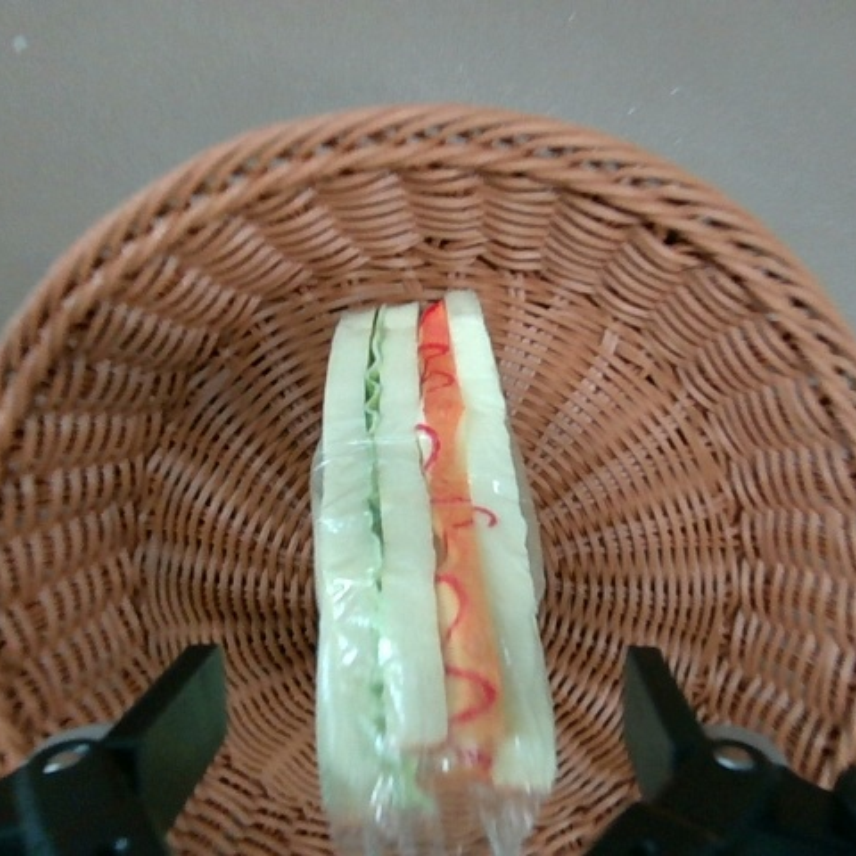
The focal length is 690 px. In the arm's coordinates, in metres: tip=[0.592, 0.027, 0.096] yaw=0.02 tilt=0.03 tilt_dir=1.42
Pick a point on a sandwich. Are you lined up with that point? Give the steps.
Sandwich: at (427, 571)
Spot straight below the gripper: (429, 658)
Offset right in the picture ≈ 0.000 m
Offset up in the picture ≈ 0.021 m
Picture right, in the arm's axes = (cos(yaw), sin(yaw)) = (cos(0.02), sin(0.02)) = (1.000, 0.020)
Picture up, in the arm's axes = (-sin(yaw), cos(yaw)) = (-0.020, 1.000)
Move = offset right * picture right + offset up * picture up = 0.000 * (1.000, 0.020) + 0.021 * (-0.020, 1.000) = (0.000, 0.021) m
Target = tip + move = (0.592, 0.027) + (0.000, 0.021) = (0.592, 0.048) m
Distance to move = sqrt(0.000^2 + 0.021^2) = 0.021 m
Lined up (within 0.02 m)? 0.021 >= 0.02, so no
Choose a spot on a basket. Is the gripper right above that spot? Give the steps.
Basket: at (744, 462)
Spot straight below the gripper: (429, 658)
Offset right in the picture ≈ 0.106 m
Offset up in the picture ≈ 0.032 m
Picture right, in the arm's axes = (cos(yaw), sin(yaw)) = (cos(0.02), sin(0.02)) = (1.000, 0.020)
Picture up, in the arm's axes = (-sin(yaw), cos(yaw)) = (-0.020, 1.000)
Move = offset right * picture right + offset up * picture up = 0.106 * (1.000, 0.020) + 0.032 * (-0.020, 1.000) = (0.105, 0.034) m
Target = tip + move = (0.592, 0.027) + (0.105, 0.034) = (0.697, 0.061) m
Distance to move = sqrt(0.105^2 + 0.034^2) = 0.110 m
Lined up (within 0.02 m)? 0.110 >= 0.02, so no
